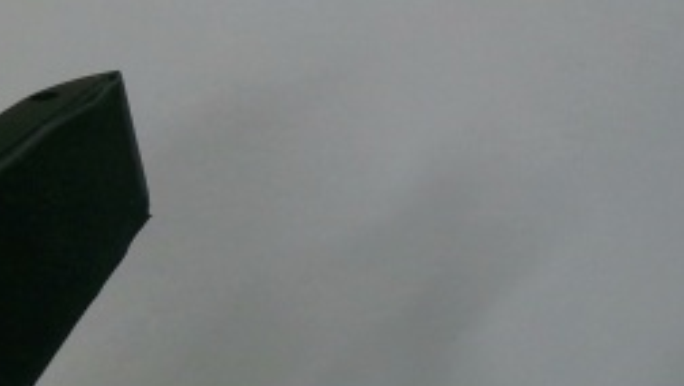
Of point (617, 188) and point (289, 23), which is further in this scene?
point (289, 23)

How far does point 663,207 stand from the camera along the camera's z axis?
197 millimetres

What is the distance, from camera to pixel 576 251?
0.628ft

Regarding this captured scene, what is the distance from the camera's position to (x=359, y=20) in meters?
0.240

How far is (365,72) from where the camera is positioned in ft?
0.747

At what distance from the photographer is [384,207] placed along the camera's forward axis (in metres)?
0.202

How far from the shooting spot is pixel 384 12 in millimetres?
242

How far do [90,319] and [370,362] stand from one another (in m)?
0.085

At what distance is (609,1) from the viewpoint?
24.2 cm

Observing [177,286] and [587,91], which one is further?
[587,91]

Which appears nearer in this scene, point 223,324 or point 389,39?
point 223,324

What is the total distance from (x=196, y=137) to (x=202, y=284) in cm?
5.5

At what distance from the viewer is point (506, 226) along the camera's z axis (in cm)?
19.6

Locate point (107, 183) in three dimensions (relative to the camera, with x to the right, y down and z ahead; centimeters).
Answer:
(-3.1, -0.1, 8.3)

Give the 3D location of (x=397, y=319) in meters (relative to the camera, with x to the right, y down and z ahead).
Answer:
(0.018, 0.039, 0.184)

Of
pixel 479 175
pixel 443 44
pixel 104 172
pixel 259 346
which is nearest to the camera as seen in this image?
pixel 104 172

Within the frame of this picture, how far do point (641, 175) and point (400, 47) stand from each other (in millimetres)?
104

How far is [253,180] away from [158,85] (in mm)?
56

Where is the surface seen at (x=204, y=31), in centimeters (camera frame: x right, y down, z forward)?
(-5.5, -6.5, 23.9)

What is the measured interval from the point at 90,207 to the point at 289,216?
0.403 ft

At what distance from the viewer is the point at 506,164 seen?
20.7 cm

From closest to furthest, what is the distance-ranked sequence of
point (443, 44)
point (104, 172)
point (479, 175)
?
1. point (104, 172)
2. point (479, 175)
3. point (443, 44)

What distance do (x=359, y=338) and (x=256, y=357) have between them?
3.1 cm
